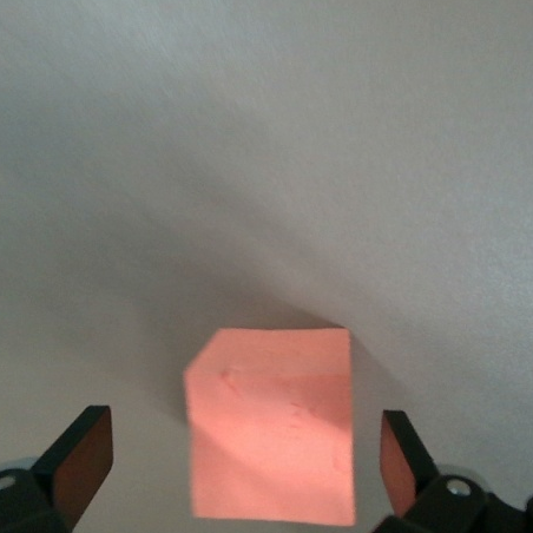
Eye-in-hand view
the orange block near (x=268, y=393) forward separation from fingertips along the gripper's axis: 0.2 in
